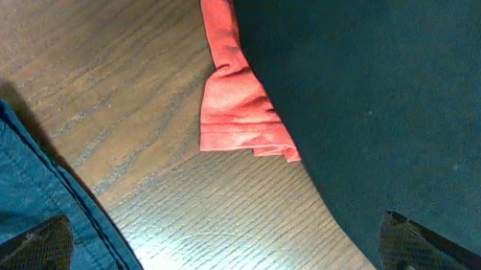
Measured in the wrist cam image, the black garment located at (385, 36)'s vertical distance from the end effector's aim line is 3 centimeters up.
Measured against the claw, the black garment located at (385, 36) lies right.
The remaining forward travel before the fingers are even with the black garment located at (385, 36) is 18 centimeters.
